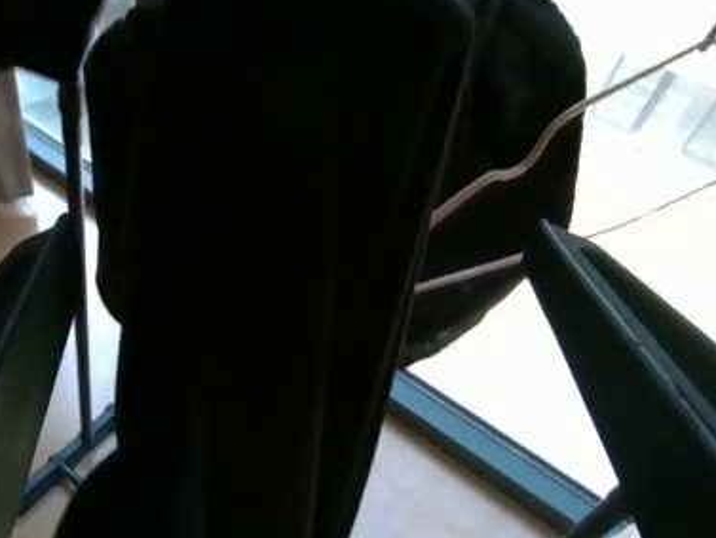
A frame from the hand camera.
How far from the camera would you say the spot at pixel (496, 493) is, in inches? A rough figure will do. Its depth is about 56in.
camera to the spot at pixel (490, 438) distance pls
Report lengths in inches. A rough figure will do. Approximately 56in.
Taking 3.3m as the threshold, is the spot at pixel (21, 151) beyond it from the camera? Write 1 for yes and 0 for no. 0
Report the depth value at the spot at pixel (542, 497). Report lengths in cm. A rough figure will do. It's roughly 136cm from the lens.
